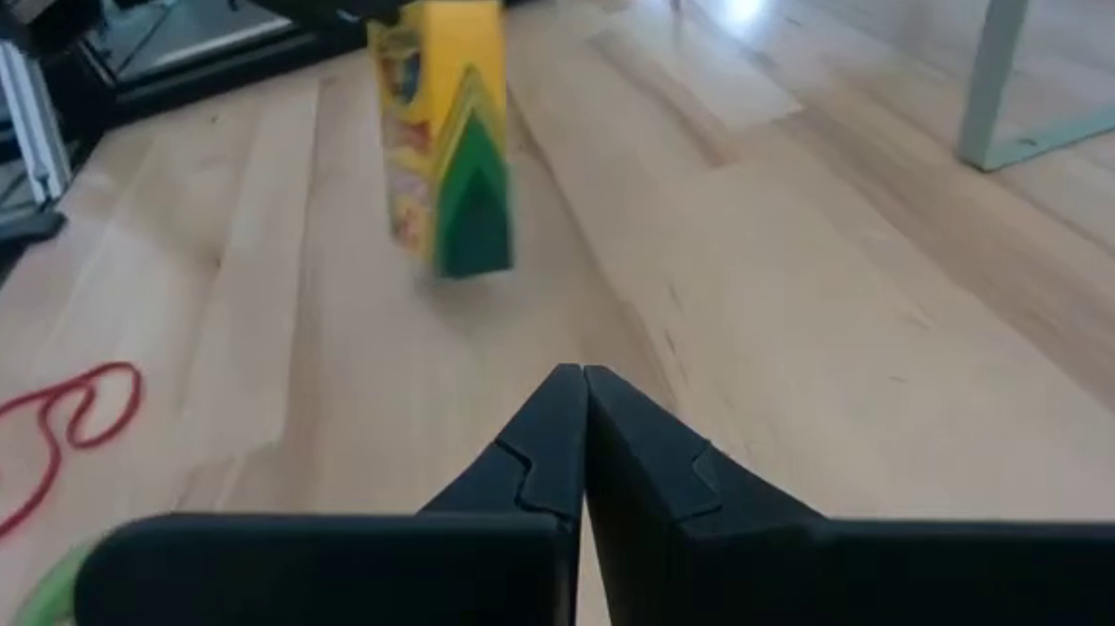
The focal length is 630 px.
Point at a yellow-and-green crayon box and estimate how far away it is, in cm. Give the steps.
Pixel: (435, 55)
Opposite edges: (433, 1), (451, 275)
Size in the image = √((451 − 433)² + (275 − 1)²) = 275 px
True size ≈ 9.4 cm
Distance from the camera = focal length × true size ÷ size in the image = 630 × 9.4 ÷ 275 = 21.5 cm
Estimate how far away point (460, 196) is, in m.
0.225
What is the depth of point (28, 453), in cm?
26.1
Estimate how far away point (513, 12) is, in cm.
53.0
